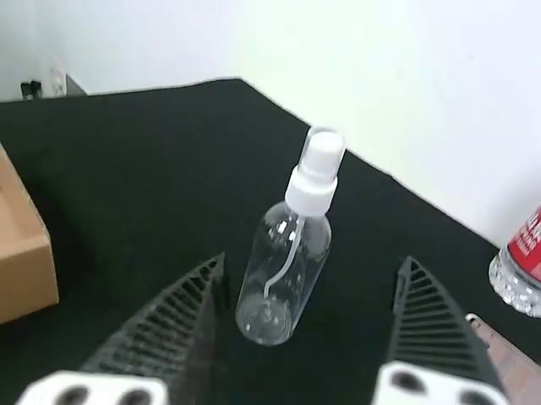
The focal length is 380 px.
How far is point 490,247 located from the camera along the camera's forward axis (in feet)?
1.134

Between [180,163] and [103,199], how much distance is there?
0.079 m

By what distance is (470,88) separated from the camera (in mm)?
361

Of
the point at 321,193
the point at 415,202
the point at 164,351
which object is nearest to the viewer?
the point at 164,351

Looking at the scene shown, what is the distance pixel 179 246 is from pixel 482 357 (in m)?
0.224

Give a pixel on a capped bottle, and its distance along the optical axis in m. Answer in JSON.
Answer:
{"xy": [279, 283], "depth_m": 0.204}

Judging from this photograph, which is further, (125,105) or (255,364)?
(125,105)

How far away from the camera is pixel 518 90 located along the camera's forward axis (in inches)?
13.10

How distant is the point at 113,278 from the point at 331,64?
1.123 feet

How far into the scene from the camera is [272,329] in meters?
0.224

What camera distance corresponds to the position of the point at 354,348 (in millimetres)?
240

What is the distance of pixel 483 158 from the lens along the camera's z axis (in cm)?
37.1

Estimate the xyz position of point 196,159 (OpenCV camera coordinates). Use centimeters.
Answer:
(-6.5, -3.7, 35.9)

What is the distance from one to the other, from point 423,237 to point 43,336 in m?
0.294

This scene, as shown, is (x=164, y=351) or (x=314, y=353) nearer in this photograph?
(x=164, y=351)

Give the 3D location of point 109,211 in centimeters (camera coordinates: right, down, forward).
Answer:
(-11.9, 1.0, 29.1)

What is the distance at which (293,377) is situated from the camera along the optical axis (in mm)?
220

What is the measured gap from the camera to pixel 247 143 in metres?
0.397
